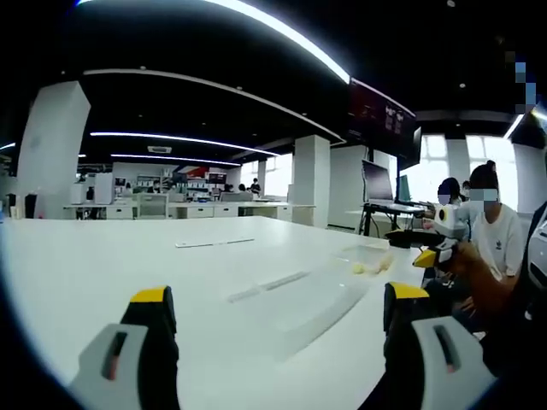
Of the spot at (233, 305) and the spot at (176, 149), the camera is farther from the spot at (176, 149).
Looking through the camera, the spot at (226, 206) is about 2676 millimetres away.
Judging by eye, the spot at (346, 263) is 444 millimetres from the camera.
